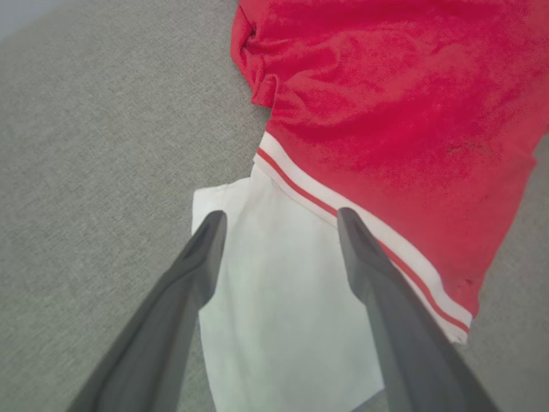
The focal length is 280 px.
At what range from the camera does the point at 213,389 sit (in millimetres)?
143

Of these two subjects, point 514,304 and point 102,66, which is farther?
point 102,66

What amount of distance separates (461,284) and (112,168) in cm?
22.2

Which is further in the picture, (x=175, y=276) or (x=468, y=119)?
(x=468, y=119)

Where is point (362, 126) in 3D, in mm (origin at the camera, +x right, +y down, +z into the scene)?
(55, -50, 170)

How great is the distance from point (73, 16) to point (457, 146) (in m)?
0.335

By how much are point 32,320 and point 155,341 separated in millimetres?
142

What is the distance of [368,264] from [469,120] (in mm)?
161

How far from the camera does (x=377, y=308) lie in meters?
0.070

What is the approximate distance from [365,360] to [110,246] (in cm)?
15.3

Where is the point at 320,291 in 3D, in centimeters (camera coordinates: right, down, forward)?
(2.5, 4.7, 15.2)

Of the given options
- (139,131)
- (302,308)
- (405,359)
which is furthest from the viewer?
(139,131)

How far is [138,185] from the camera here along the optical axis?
176mm

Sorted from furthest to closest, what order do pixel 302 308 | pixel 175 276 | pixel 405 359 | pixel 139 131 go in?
pixel 139 131
pixel 302 308
pixel 175 276
pixel 405 359

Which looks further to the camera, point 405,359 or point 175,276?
point 175,276

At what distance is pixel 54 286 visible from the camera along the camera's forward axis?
0.525ft

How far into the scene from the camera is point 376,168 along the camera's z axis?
0.169m

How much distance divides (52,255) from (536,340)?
287 millimetres

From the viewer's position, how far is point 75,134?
19.3 centimetres

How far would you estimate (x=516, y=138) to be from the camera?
0.549 ft

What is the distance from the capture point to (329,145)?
172 mm

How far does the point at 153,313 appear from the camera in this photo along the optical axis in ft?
0.224

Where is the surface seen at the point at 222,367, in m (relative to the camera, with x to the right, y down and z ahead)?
(-0.026, 0.082, 0.145)
